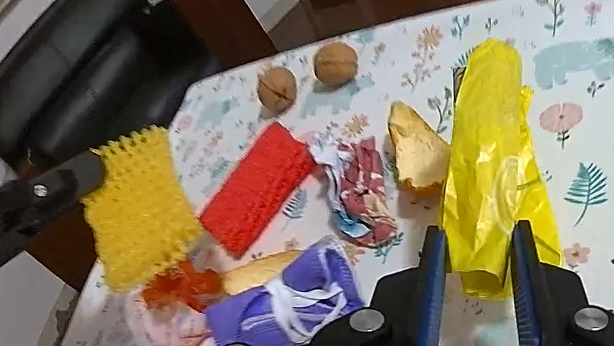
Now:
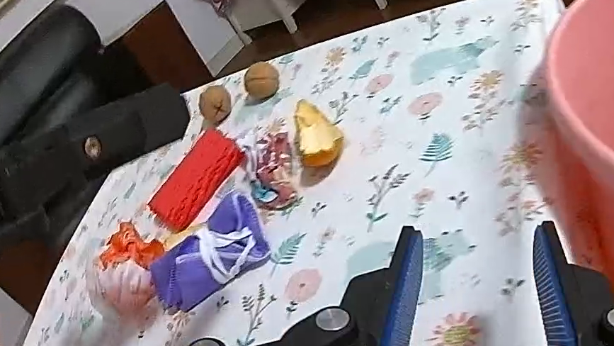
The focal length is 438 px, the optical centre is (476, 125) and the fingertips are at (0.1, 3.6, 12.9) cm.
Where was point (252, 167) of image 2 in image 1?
[334, 190]
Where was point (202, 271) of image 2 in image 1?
[277, 334]
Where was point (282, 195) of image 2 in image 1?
[377, 232]
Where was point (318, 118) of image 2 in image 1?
[418, 126]
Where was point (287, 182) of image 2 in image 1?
[384, 216]
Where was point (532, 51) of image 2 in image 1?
out of view
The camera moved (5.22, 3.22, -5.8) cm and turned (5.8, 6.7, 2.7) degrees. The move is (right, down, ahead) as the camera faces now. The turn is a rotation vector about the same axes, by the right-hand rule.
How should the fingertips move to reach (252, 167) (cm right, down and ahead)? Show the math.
Match in image 1: (334, 190)
Lens distortion: significant, but it mostly cancels in the depth
Corrected for the turn = (334, 190) rotated by (-5.8, -6.7, -2.7) degrees = (276, 249)
Disparity in y = 249 − 167 = 82 px
Pixels from centre = 249 − 125 = 124 px
Depth = (focal length × move down − pixels from centre × move ahead) / disparity = (438 × 3.22 − 124 × (-5.8)) / 82 = (1410.36 − (-719.2)) / 82 = 2129.56 / 82 = 26.0 cm
Right of the camera ≈ -14.8 cm
Down from the camera ≈ 2.8 cm
Offset = (right, down, depth) − fingertips = (-14.8, 2.8, 26.0) − (0.1, 3.6, 12.9) = (-14.9, -0.8, 13.1) cm
Between the fingers? no
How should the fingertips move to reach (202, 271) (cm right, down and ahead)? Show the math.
Match in image 1: (277, 334)
Lens distortion: significant, but it mostly cancels in the depth
Corrected for the turn = (277, 334) rotated by (-5.8, -6.7, -2.7) degrees = (210, 419)
Disparity in y = 419 − 271 = 148 px
Pixels from centre = 419 − 125 = 294 px
Depth = (focal length × move down − pixels from centre × move ahead) / disparity = (438 × 3.22 − 294 × (-5.8)) / 148 = (1410.36 − (-1705.2)) / 148 = 3115.56 / 148 = 21.1 cm
Right of the camera ≈ -16.2 cm
Down from the camera ≈ 8.7 cm
Offset = (right, down, depth) − fingertips = (-16.2, 8.7, 21.1) − (0.1, 3.6, 12.9) = (-16.3, 5.1, 8.2) cm
Between the fingers? no
